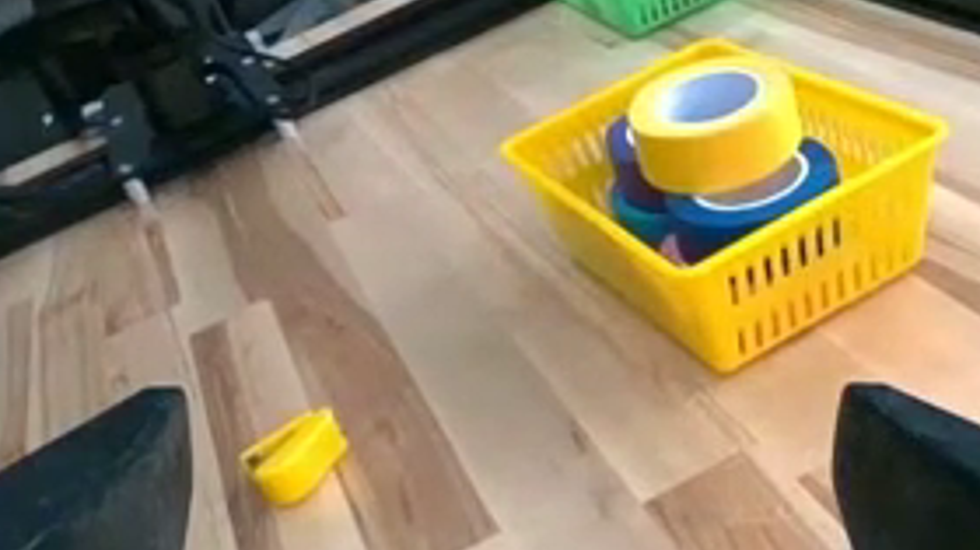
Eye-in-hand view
What's the depth of the yellow basket in this frame? 15.1 inches
How wide should I open the fingers to get around the yellow tape at (719, 110)? 2.2 inches
Range to the yellow tape at (719, 110)? 16.8 inches
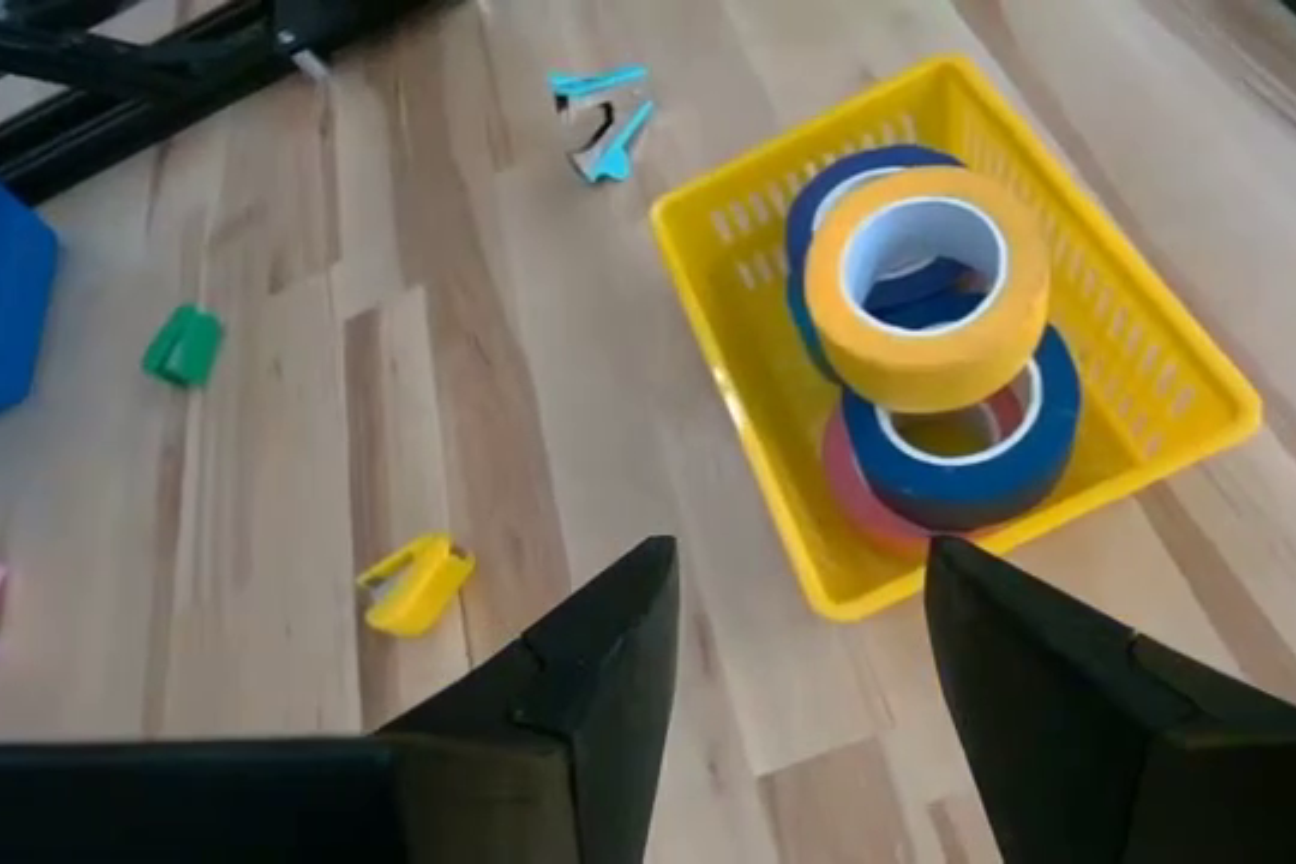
What's the depth of the yellow basket in this frame? 7.9 inches
How wide should I open the fingers to get around the tape at (930, 212)? 2.3 inches
Range to the tape at (930, 212)? 8.0 inches
